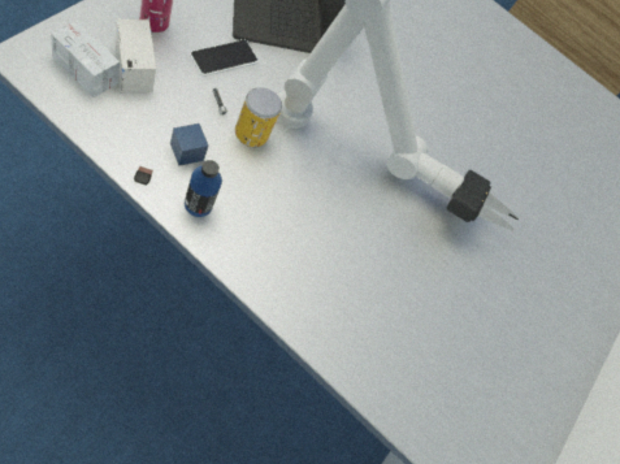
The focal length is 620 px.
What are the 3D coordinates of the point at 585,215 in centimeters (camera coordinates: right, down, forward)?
(63.5, -4.0, 146.6)

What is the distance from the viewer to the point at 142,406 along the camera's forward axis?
1.87 meters

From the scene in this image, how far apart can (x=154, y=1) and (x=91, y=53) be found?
18.2 cm

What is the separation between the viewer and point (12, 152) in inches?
82.16

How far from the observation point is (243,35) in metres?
1.37

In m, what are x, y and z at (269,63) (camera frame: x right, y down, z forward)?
(-0.091, -0.382, 1.374)

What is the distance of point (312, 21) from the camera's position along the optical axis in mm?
1458

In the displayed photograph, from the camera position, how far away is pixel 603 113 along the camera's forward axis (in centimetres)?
165.5

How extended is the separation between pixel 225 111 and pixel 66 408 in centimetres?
108.5

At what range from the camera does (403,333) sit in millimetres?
1178

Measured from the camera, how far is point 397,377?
113.5 centimetres

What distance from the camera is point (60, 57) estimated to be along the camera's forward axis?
1.18 m

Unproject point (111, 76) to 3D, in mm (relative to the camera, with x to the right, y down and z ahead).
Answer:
(-391, -307, 1178)

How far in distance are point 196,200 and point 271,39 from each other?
0.50 meters

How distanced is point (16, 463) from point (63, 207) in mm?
812

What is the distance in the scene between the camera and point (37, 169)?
2089 mm

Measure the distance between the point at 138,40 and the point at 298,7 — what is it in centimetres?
44.7
